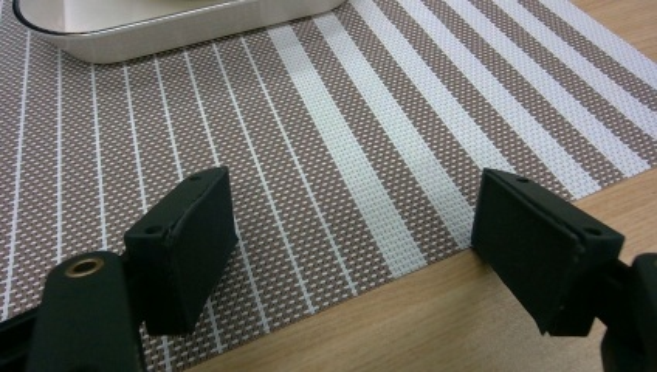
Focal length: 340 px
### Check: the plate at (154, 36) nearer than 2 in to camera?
No.

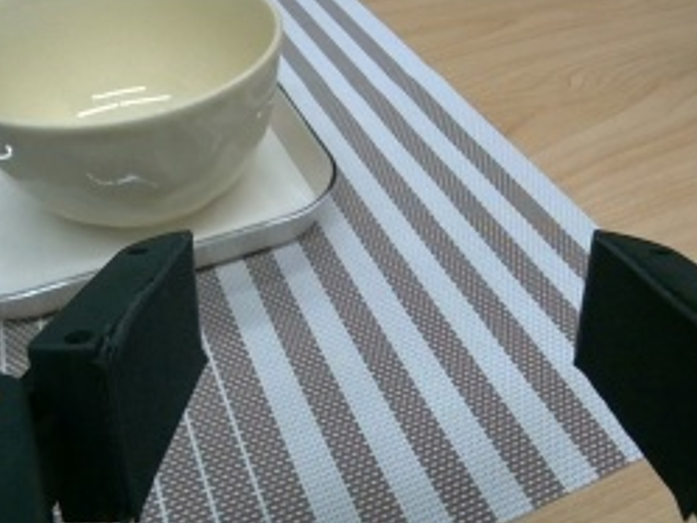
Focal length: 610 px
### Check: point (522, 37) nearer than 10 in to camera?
No.

